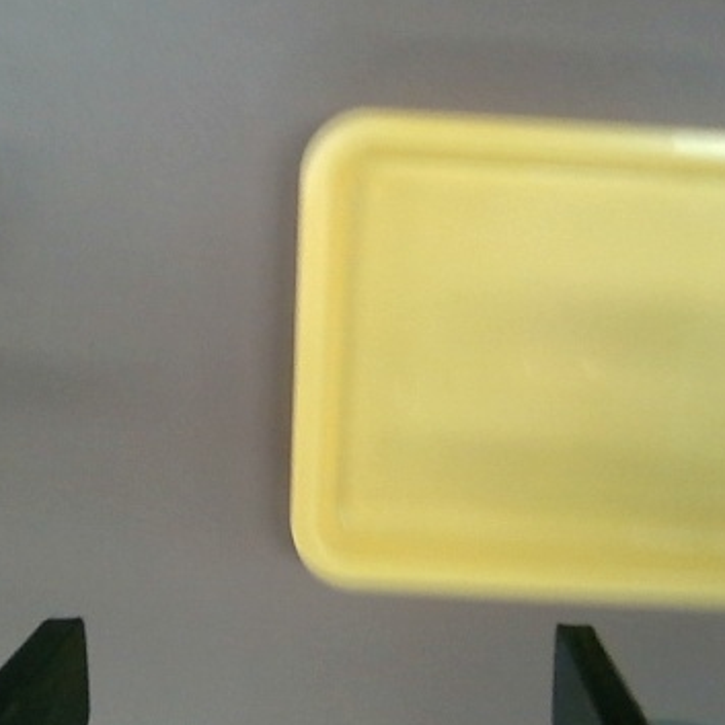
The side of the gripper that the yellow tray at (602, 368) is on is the right.
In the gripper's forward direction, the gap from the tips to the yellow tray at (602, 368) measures 30 centimetres.
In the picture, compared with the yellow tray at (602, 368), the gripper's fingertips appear lower.
